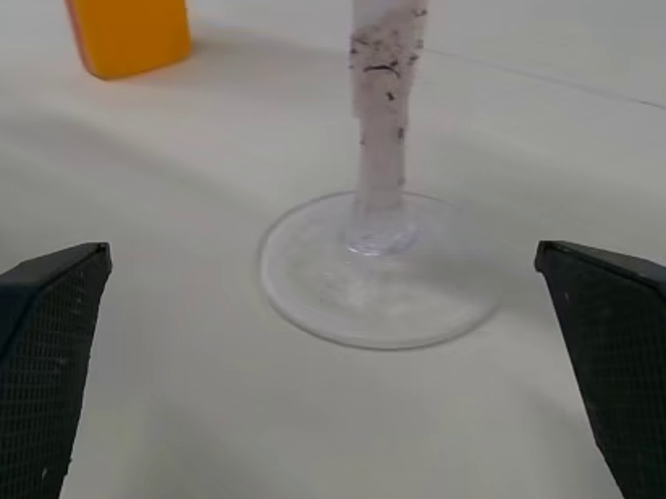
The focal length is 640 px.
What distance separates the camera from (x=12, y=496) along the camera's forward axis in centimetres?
6.4

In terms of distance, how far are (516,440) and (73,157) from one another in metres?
0.19

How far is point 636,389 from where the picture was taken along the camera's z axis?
8.2 centimetres

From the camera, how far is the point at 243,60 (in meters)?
0.32

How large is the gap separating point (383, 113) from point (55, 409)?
109 mm

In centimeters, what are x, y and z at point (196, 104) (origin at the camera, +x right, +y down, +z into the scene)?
(-6.2, -6.6, 28.0)

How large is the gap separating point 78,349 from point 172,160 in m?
0.16

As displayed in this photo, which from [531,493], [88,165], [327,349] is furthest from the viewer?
[88,165]

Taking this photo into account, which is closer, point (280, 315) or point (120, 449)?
point (120, 449)

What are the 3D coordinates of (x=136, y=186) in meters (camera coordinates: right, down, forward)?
(-0.070, -0.022, 0.220)

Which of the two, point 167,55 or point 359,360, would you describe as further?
point 167,55

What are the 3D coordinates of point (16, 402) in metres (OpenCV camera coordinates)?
(-0.033, 0.016, 0.065)

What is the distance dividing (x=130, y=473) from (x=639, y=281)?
0.311ft

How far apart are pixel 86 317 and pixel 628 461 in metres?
0.07

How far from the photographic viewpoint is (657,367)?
7.8 cm

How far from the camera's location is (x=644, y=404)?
8.1 centimetres

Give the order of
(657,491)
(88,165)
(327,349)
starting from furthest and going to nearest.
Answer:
(88,165)
(327,349)
(657,491)

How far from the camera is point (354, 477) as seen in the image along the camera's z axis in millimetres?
124

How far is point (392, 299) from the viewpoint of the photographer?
16.6 centimetres

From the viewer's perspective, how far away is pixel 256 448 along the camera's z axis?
0.423 ft

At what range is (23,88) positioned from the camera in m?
0.31

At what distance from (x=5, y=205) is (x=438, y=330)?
0.507ft

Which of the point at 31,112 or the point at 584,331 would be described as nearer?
the point at 584,331
